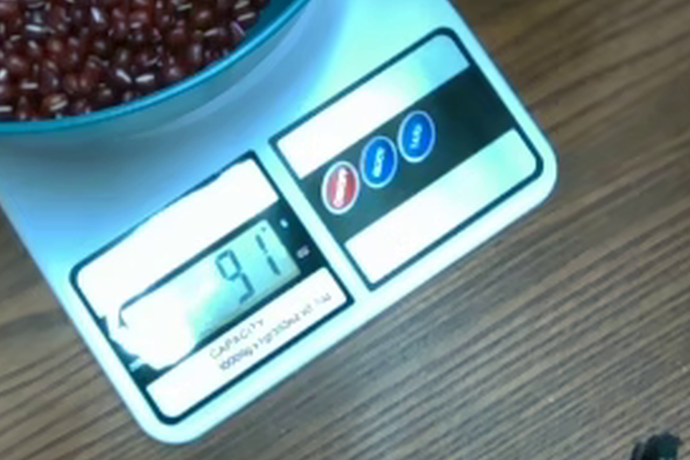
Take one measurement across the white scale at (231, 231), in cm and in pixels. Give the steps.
True span ≈ 15.1 cm
Opposite edges: (62, 300), (473, 37)
Span in the image = √((473 - 62)² + (300 - 37)²) = 488 px
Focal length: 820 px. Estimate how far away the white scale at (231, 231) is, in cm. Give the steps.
Depth = focal length · true span / span in the image = 820 · 15.1 / 488 = 25.4 cm
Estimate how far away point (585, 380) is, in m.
0.26
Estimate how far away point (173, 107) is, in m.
0.20
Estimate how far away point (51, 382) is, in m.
0.26
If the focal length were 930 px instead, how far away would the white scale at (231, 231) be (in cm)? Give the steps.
Depth = focal length · true span / span in the image = 930 · 15.1 / 488 = 28.8 cm
